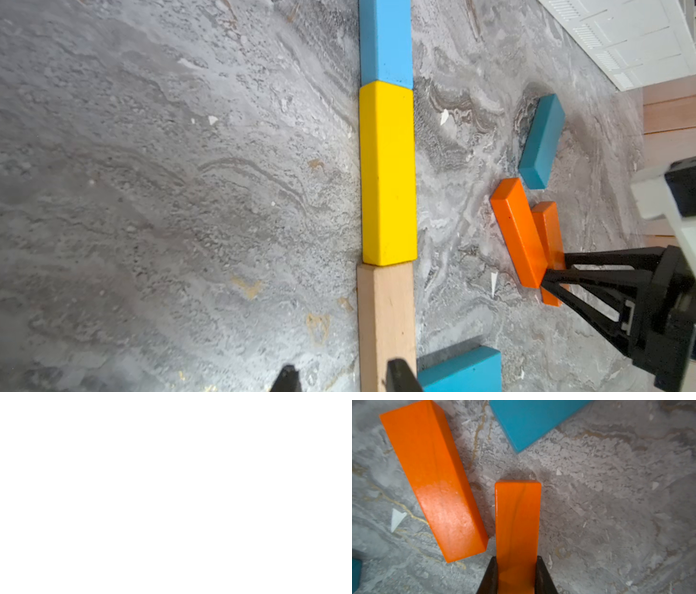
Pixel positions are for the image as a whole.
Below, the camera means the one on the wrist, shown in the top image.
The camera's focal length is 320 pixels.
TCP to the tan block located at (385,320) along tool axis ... 56 millimeters.
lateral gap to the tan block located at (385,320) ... 20 millimeters to the right.
